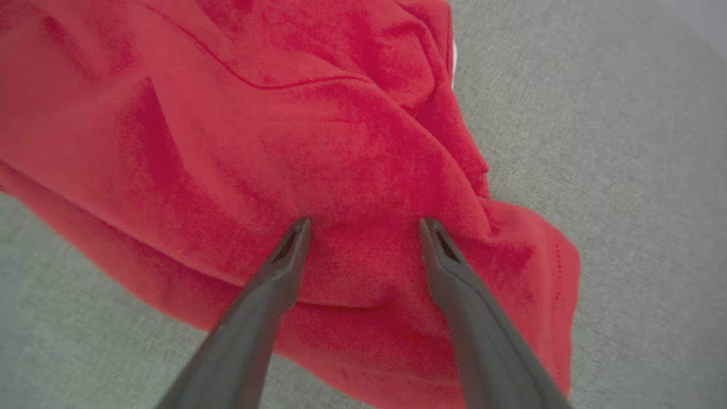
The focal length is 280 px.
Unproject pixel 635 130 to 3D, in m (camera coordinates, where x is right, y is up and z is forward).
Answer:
(0.150, 0.035, 0.145)

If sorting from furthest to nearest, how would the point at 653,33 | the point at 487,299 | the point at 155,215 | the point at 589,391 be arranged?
the point at 653,33, the point at 589,391, the point at 155,215, the point at 487,299

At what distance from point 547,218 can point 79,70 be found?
20.8cm

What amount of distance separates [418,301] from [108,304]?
0.131 m

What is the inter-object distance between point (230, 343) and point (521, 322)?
0.097 meters

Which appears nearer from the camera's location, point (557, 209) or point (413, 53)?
point (413, 53)

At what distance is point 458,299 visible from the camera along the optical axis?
0.072m

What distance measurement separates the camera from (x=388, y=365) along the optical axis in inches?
3.93

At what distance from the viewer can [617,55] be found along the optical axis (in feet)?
0.502

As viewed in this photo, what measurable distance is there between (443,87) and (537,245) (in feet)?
0.230

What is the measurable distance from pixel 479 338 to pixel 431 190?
51 millimetres

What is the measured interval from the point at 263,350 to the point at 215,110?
0.077 meters

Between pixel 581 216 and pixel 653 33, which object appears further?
pixel 653 33

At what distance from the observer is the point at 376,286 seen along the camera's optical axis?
102mm

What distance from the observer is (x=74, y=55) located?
0.102m

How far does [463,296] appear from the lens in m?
0.072

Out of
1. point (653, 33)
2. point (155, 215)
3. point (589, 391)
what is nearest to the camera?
point (155, 215)

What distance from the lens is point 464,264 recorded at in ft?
0.262

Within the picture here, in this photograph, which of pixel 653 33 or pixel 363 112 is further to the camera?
pixel 653 33

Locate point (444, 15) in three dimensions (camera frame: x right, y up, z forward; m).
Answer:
(0.034, 0.073, 0.111)

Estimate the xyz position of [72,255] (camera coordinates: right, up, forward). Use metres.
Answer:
(-0.128, -0.027, 0.118)

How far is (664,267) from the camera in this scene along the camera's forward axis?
0.440 feet

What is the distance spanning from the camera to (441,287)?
8.0cm
